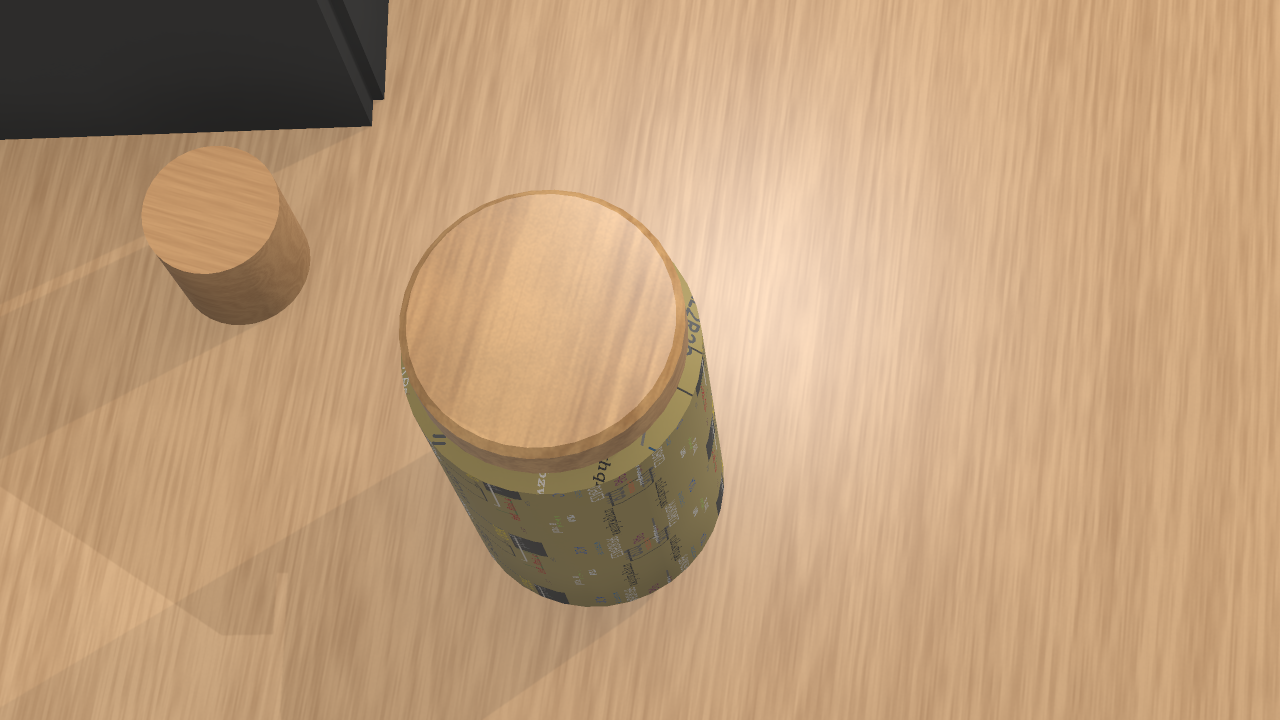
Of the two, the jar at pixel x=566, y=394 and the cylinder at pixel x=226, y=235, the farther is the cylinder.
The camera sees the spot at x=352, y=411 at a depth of 26 in.
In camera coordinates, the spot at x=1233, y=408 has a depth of 25 in.
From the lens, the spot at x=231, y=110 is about 27 in away.
